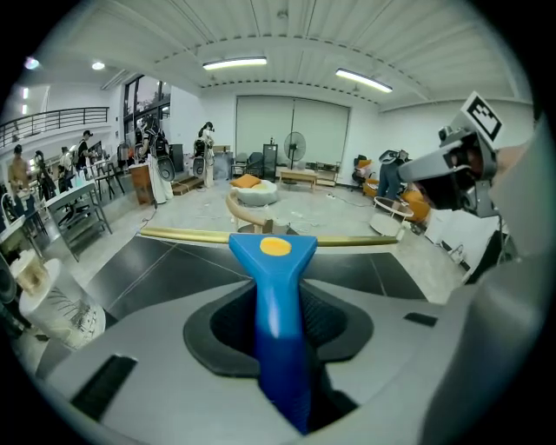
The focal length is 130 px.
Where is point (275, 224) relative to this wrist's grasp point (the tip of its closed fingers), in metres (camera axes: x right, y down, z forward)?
(-0.009, -0.017, 0.638)

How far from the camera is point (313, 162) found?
12.926ft

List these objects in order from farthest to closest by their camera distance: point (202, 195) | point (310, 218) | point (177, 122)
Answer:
point (177, 122) > point (202, 195) > point (310, 218)

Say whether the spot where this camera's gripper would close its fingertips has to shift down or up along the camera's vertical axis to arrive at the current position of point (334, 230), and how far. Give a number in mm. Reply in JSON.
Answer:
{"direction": "down", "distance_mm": 113}

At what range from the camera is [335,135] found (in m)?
3.509

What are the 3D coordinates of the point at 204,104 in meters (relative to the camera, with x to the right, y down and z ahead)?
(-2.199, -3.505, 2.961)

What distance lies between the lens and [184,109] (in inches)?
116.53

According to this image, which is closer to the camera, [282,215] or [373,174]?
[282,215]

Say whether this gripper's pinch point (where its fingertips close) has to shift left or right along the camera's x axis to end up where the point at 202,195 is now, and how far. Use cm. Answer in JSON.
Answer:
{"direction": "left", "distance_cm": 148.7}

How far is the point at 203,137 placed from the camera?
2.306 meters

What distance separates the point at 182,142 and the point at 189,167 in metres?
1.346

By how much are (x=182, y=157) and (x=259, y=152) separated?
2413mm

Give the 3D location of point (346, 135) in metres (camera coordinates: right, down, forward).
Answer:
(2.240, -2.658, 3.468)

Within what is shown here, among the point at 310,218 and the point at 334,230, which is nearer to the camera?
the point at 334,230

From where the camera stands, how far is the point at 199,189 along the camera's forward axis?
8.843ft

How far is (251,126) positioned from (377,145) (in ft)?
13.585

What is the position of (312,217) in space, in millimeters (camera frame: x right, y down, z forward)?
(547, -9, 1927)

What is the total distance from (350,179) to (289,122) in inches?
105.11

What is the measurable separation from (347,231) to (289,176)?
1.744 metres

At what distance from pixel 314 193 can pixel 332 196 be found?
1.438 feet

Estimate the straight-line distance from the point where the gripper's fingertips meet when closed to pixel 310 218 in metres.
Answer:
1.853

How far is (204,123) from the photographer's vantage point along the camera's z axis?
3.255m

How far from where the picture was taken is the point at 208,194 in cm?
247.6

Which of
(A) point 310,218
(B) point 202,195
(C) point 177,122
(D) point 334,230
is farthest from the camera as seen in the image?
(C) point 177,122

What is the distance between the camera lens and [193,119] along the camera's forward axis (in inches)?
124.05

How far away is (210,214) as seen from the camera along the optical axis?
5.870ft
